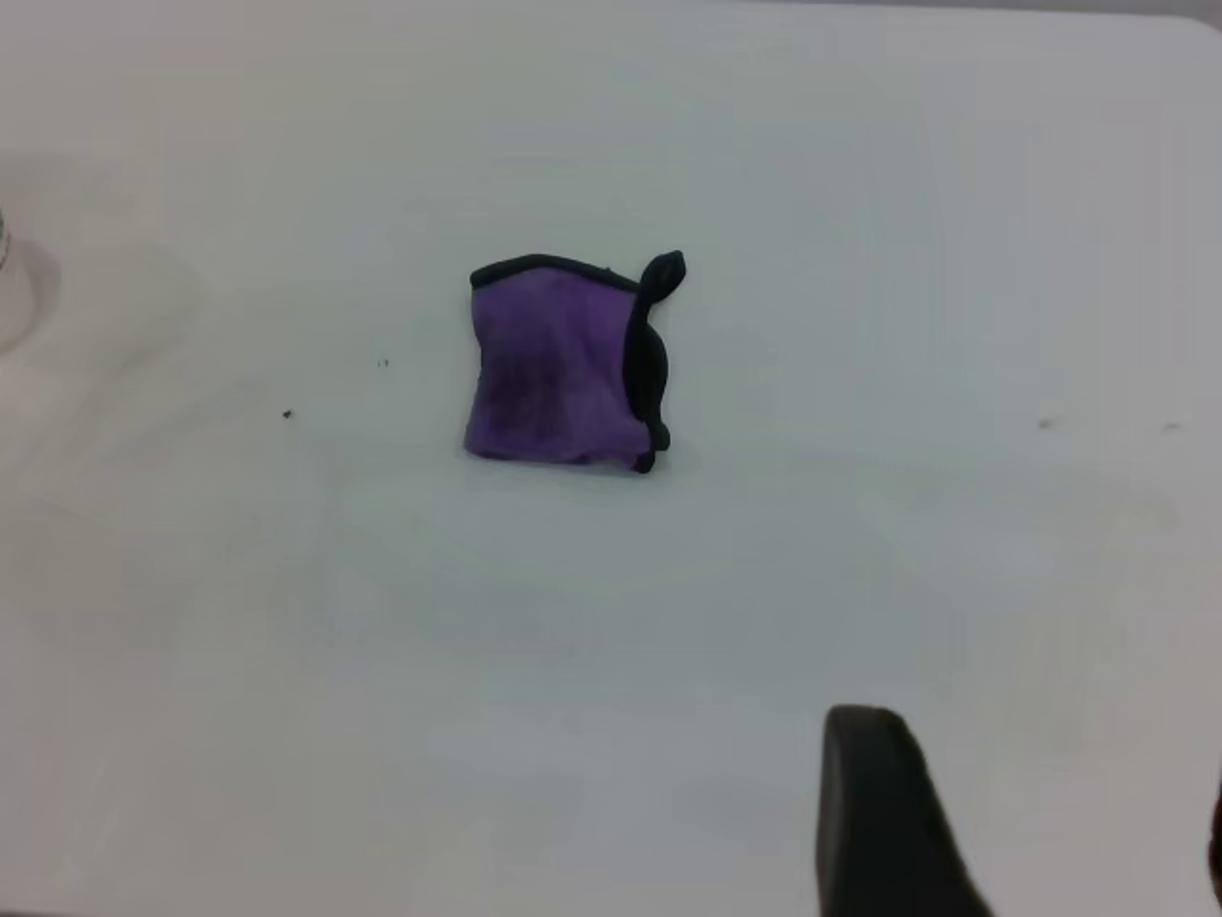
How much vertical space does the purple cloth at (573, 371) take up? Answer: 20 millimeters
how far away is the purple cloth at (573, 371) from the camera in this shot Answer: 569 millimeters
